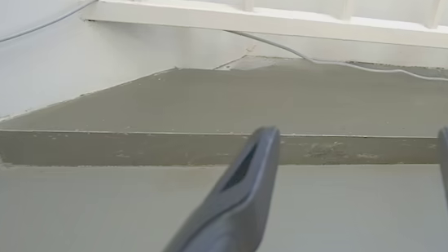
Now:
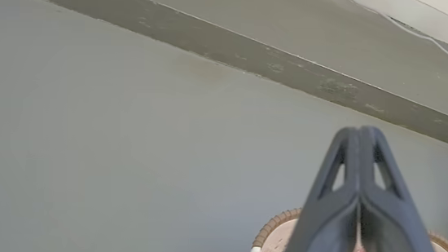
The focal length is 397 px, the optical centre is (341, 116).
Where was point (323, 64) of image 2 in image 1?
[302, 132]
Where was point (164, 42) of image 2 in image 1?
[148, 165]
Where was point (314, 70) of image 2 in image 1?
[296, 141]
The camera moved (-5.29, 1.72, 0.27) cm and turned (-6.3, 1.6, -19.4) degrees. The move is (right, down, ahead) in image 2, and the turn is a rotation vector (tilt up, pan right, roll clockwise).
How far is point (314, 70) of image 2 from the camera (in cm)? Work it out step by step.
In image 1: (296, 141)
Lens distortion: small
With the camera's turn undone = (296, 141) rotated by (6.3, -1.6, 19.4) degrees = (286, 80)
Shift in x = 286 - 314 = -28 px
Pixels from centre = 286 - 341 = -55 px
Depth = (focal length * move right - pixels from centre * move ahead) / shift = (397 * (-5.29) - (-55) * 0.27) / (-28) = (-2100.13 - (-14.85)) / (-28) = -2085.28 / (-28) = 74.5 cm
